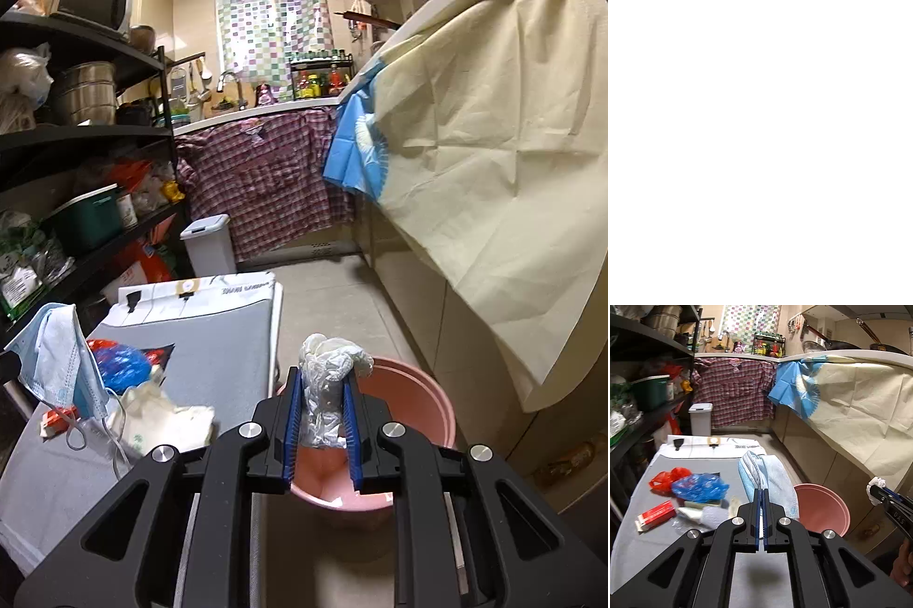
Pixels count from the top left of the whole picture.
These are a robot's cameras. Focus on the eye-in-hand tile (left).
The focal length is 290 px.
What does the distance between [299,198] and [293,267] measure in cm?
35.6

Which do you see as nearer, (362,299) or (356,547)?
(356,547)

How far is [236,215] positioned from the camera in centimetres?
133.7

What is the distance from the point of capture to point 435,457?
0.061 metres

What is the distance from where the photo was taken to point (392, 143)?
489mm

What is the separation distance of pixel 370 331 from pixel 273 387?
0.628 meters

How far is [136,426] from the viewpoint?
272mm

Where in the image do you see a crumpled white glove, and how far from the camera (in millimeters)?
(330, 365), 110 millimeters

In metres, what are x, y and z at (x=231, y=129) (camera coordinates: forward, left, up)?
(1.123, 0.344, 0.807)

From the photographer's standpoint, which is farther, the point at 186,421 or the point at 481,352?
the point at 481,352

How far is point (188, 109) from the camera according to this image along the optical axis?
144.6 centimetres

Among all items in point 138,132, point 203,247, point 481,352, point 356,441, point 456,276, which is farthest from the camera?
point 203,247

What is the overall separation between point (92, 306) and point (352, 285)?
1011 mm

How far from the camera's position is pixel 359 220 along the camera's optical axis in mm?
1231

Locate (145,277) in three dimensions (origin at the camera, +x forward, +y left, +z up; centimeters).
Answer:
(96.5, 59.6, 10.0)

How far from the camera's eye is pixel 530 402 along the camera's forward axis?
14.9 cm

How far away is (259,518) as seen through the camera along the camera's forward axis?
0.675 feet

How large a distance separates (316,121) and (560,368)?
51.71 inches
